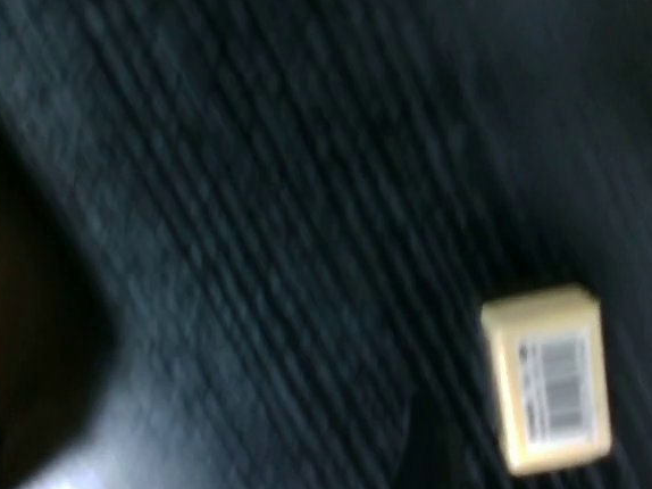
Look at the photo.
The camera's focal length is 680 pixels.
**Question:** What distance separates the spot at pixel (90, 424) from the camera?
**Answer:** It's 0.148 m away.

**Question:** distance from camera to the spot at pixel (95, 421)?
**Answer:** The depth is 0.147 m.

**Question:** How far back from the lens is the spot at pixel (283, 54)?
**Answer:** The camera is 0.126 m from the spot at pixel (283, 54).

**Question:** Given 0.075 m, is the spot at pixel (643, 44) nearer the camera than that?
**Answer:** No

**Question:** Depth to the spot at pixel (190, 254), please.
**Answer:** Maybe 0.137 m.

